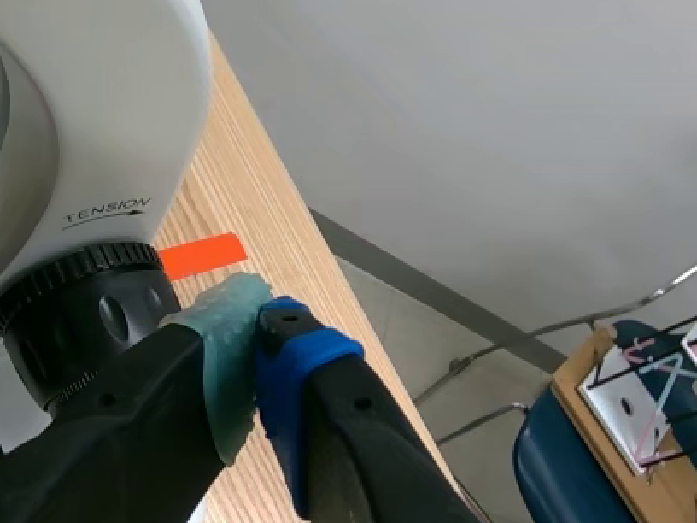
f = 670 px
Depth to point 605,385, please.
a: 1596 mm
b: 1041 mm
b
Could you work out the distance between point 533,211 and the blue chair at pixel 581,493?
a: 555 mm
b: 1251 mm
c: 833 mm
a
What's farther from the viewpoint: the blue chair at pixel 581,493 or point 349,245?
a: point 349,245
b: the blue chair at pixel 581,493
a
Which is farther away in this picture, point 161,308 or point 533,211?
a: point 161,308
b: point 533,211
b
